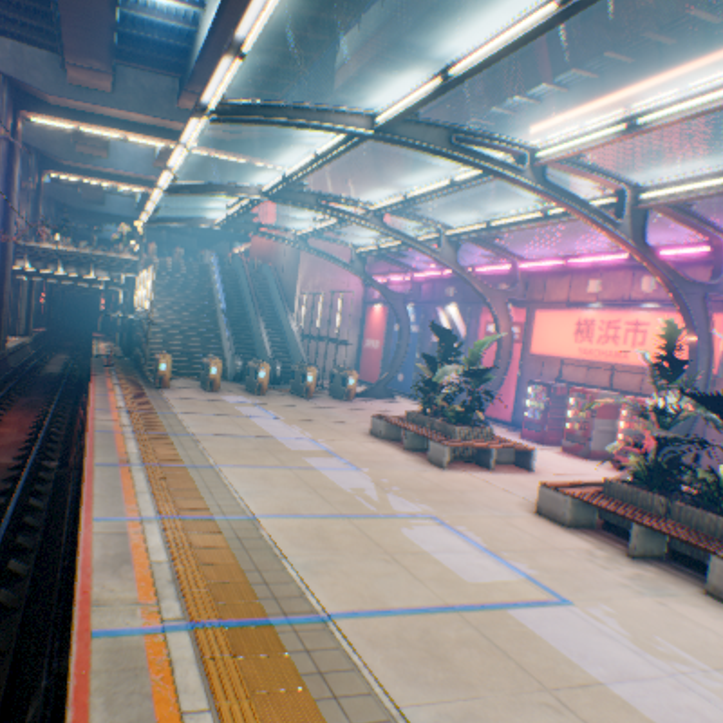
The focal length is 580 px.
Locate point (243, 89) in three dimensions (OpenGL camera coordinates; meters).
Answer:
(-6.44, 14.50, -30.41)

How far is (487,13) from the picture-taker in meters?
22.4

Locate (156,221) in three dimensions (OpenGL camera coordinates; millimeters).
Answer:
(-8373, 5671, -22568)

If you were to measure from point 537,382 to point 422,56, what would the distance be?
633 inches

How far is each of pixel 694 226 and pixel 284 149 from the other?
977 inches

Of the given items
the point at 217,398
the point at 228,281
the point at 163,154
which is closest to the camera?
the point at 217,398

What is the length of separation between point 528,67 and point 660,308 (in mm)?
11631

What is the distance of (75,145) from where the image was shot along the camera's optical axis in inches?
1570

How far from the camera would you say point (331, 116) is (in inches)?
417

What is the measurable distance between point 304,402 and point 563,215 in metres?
11.7

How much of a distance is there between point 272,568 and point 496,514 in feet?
17.0

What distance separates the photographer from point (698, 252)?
1580 centimetres

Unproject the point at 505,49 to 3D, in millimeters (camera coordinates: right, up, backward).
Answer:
(1749, 3921, -7641)

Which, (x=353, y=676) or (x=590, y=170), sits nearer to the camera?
(x=353, y=676)

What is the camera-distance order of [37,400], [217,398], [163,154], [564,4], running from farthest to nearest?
[163,154] → [37,400] → [217,398] → [564,4]

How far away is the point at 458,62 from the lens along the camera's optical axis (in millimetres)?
8542

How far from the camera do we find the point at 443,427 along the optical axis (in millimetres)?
15454

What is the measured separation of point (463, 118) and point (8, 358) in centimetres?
2709

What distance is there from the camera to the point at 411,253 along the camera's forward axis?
130 ft

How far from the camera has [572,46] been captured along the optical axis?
21.8 m

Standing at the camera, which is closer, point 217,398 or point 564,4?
point 564,4

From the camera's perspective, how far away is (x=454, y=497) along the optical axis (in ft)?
38.1

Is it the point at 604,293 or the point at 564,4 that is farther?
the point at 604,293
